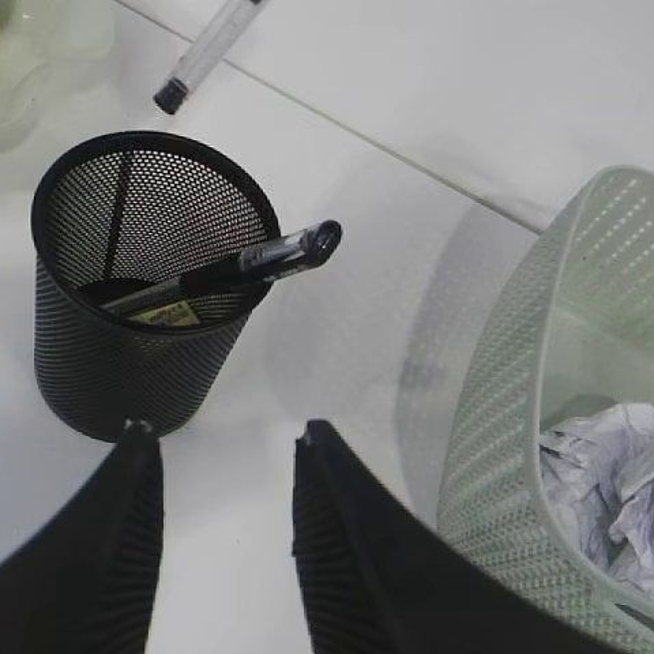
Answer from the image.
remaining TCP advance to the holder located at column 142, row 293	139 mm
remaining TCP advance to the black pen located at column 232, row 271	104 mm
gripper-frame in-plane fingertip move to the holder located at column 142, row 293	31 mm left, 32 mm down
